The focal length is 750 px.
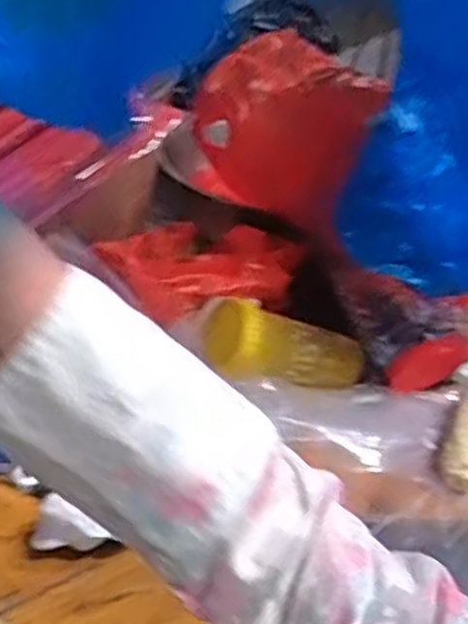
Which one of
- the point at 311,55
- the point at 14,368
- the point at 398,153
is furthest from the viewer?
the point at 311,55

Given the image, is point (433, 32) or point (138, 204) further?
point (138, 204)

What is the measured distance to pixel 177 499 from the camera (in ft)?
0.955

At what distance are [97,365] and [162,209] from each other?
0.791 meters

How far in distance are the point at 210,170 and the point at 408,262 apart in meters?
0.457

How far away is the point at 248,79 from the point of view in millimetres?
905

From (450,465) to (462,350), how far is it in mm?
124

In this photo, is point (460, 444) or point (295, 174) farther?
point (295, 174)

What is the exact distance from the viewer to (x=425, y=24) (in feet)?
2.289

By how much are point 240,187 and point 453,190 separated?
431 mm

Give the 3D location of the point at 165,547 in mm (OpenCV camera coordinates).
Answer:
(-28, 99, 304)

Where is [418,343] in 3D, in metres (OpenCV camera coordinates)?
(0.186, 0.035, 0.790)

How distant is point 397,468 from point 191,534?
0.472m

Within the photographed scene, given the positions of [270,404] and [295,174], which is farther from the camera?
[295,174]

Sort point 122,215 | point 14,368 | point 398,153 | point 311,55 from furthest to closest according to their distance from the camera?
point 311,55 → point 122,215 → point 398,153 → point 14,368

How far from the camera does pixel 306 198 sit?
37.27 inches

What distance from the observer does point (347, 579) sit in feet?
0.969

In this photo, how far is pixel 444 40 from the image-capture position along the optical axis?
2.297 feet

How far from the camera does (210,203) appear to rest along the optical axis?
100.7cm

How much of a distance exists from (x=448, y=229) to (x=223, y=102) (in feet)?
1.152

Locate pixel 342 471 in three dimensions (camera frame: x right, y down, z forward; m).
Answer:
(0.105, 0.157, 0.732)

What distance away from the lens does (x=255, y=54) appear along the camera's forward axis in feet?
3.136

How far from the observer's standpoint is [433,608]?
10.98 inches
